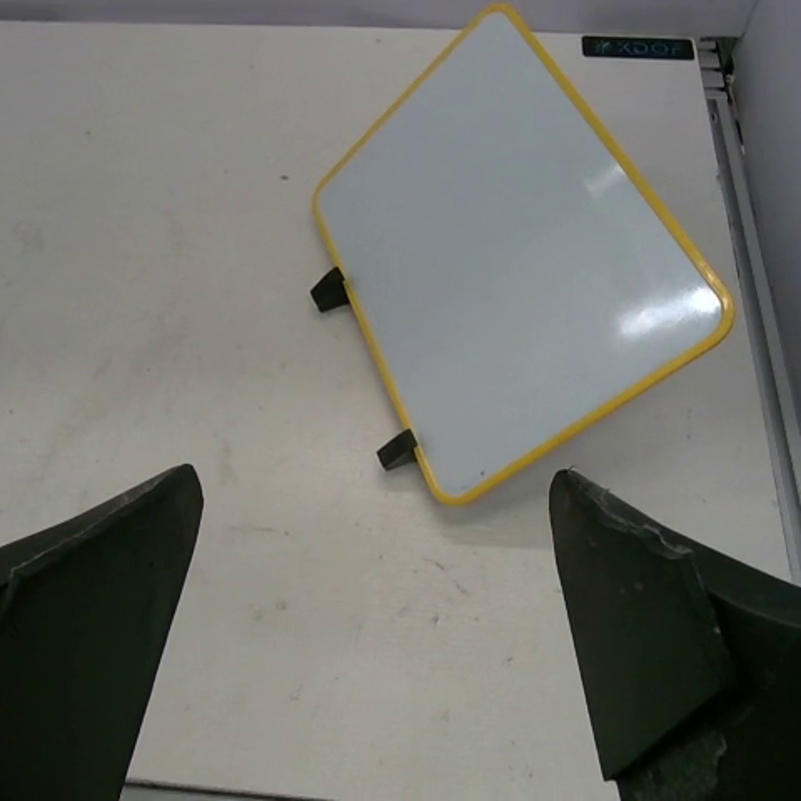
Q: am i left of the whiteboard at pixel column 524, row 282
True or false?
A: True
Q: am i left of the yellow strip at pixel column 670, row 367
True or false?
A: True
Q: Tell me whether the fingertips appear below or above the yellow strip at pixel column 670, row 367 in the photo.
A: Below
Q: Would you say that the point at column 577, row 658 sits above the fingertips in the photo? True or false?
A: False
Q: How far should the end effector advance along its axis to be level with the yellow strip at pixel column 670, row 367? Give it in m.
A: 0.154 metres
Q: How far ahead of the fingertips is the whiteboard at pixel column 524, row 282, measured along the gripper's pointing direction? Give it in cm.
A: 24.0 centimetres
